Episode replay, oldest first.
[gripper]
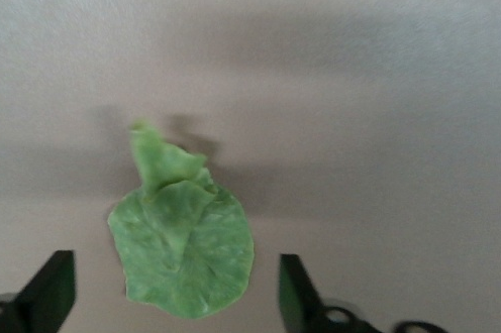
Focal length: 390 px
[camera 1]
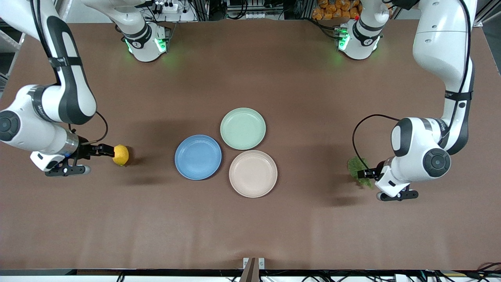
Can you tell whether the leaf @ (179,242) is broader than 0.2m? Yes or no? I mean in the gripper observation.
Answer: no
